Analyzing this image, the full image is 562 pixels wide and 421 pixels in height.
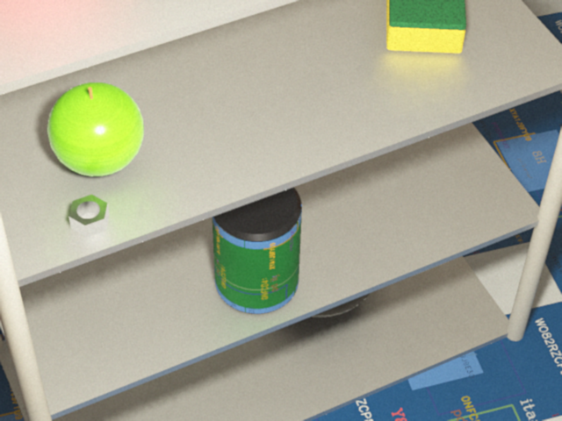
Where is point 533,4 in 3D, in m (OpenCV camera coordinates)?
(0.329, -0.268, 1.646)

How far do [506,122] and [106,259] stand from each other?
59.0cm

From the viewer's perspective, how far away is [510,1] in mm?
1081

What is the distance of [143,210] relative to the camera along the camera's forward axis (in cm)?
92.8

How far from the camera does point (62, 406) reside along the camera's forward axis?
1034 millimetres

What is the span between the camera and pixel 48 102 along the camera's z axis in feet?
3.269

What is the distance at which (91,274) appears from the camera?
3.674 feet

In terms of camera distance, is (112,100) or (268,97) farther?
(268,97)

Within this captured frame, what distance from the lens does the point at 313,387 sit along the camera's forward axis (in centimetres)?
126.4

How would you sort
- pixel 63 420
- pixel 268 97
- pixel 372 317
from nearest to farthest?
1. pixel 268 97
2. pixel 63 420
3. pixel 372 317

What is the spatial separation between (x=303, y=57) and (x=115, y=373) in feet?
1.002

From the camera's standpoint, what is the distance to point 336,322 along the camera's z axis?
1.315 metres

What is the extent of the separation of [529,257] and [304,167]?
0.343 meters

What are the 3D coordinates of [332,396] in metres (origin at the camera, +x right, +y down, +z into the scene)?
(0.051, 0.185, 1.258)

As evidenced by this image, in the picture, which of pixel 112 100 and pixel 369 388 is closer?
pixel 112 100

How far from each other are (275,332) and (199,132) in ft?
1.250

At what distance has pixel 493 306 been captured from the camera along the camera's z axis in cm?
133.0

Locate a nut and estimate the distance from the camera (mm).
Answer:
(85, 208), 920 mm
